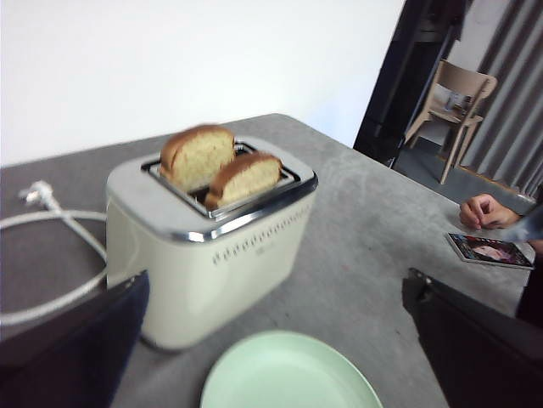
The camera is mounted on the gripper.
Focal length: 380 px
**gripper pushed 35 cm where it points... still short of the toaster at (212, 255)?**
no

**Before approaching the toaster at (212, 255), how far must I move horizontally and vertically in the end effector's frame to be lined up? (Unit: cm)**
left: 6.5 cm, then down: 10.9 cm

